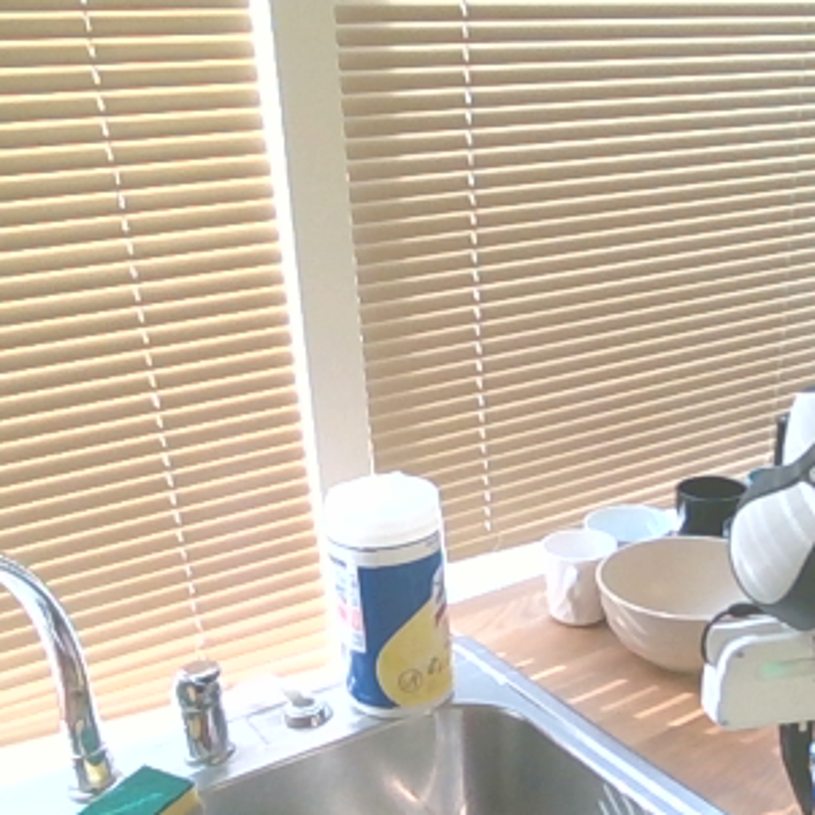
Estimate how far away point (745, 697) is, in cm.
78.8
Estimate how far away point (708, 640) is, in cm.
78.6
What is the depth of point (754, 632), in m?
0.781
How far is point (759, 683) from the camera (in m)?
0.786
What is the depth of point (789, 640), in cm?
77.6
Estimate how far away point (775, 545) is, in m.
0.624
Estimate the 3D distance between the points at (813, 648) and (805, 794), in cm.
13.0
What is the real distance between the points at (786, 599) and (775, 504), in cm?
5.6
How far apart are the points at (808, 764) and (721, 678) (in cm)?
11.3
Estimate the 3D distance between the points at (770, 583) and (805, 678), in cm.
18.7
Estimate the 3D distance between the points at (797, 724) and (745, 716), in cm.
4.7
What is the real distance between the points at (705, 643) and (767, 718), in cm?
7.6
